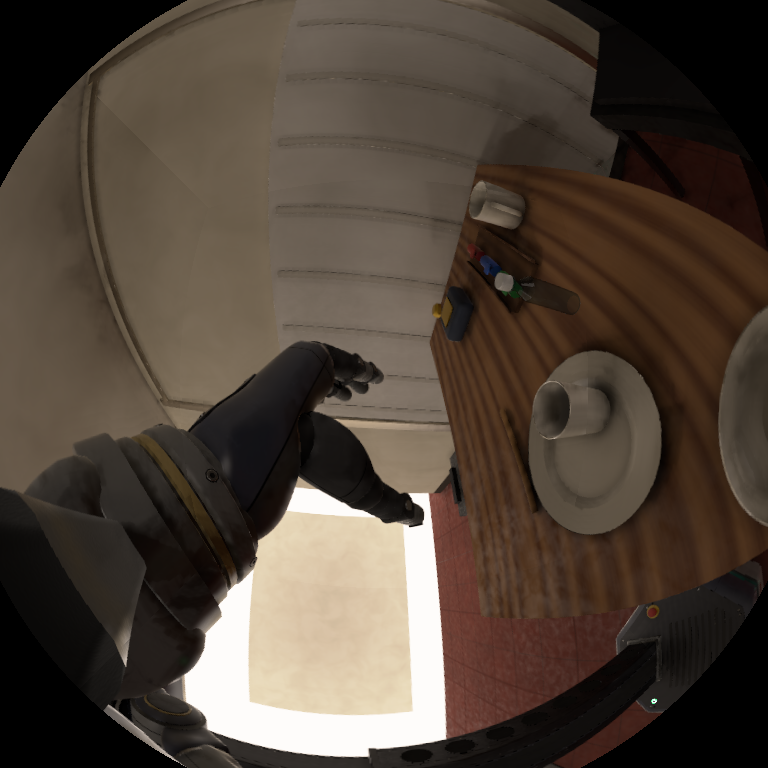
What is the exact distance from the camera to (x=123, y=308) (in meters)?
0.95

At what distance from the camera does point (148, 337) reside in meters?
1.13

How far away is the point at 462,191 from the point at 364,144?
0.37m

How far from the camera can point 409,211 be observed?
764 mm

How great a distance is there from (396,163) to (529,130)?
0.52 m

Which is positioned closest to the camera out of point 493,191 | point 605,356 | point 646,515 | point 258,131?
point 646,515

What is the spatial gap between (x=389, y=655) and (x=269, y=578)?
7.991 ft

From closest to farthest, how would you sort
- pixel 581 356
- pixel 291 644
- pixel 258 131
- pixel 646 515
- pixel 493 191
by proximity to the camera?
pixel 646 515 → pixel 581 356 → pixel 493 191 → pixel 258 131 → pixel 291 644

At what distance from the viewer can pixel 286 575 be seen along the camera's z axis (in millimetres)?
3392

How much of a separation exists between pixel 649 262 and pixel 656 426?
18.3cm

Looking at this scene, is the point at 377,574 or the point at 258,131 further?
the point at 377,574

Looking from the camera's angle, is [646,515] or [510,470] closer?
[646,515]

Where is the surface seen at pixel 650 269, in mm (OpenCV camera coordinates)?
(301, -129, 160)

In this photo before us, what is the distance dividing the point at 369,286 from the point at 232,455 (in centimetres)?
99.8

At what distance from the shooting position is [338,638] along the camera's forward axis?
107.44 inches

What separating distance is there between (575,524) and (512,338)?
36.5cm

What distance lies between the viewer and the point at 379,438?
189.4cm

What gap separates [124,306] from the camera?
0.95 metres

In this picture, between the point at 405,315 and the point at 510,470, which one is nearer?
the point at 510,470

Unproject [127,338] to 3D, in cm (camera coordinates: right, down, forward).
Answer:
(-170.6, -30.3, 110.8)

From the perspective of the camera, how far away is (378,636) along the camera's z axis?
2836 millimetres

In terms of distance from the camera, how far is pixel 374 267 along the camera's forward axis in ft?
3.02

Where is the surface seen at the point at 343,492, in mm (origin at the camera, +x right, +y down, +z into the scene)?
(-18, 47, 105)
